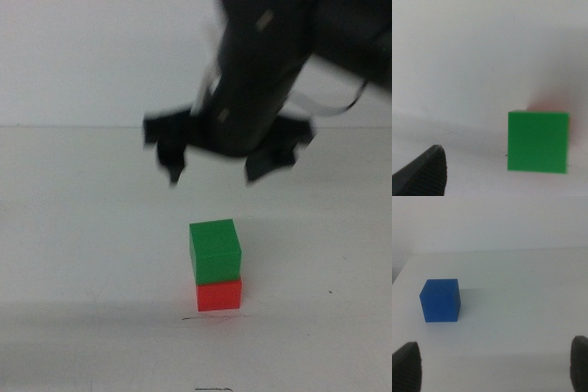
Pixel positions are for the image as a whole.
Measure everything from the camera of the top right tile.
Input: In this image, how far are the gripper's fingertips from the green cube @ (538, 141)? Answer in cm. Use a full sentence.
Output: The gap from the gripper tips to the green cube @ (538, 141) is around 9.9 cm.
